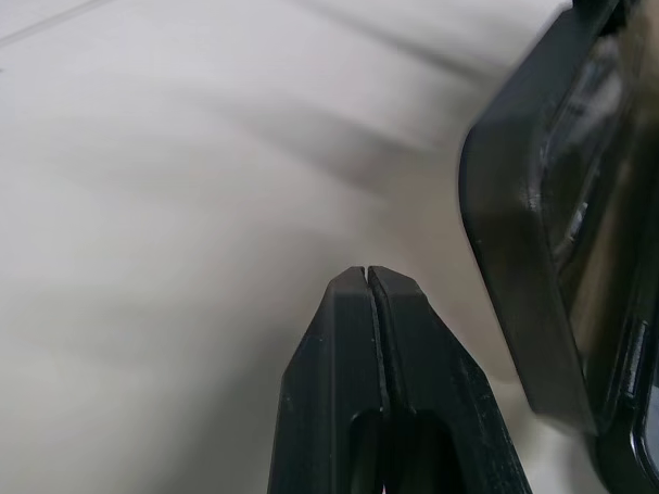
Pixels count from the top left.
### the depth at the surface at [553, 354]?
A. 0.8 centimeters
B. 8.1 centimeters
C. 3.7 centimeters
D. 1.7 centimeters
B. 8.1 centimeters

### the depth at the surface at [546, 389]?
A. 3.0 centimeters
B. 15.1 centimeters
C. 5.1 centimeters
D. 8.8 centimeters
D. 8.8 centimeters

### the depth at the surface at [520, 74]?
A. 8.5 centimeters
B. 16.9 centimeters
A. 8.5 centimeters

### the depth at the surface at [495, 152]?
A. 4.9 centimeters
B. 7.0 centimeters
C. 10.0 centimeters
B. 7.0 centimeters

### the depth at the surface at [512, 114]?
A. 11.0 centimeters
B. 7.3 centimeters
B. 7.3 centimeters

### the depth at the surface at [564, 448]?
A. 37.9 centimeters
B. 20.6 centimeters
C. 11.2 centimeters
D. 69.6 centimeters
C. 11.2 centimeters

